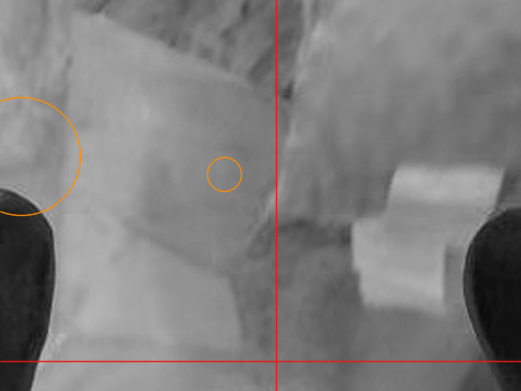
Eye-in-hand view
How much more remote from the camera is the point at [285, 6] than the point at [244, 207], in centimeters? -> roughly 11.5 cm
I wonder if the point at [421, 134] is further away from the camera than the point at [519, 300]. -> yes
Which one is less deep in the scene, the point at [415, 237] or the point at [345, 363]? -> the point at [415, 237]
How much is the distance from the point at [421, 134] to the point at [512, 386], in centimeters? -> roughly 23.3 cm
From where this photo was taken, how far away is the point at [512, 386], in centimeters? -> roughly 9.5 cm
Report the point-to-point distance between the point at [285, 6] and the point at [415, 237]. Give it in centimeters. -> roughly 55.4 cm
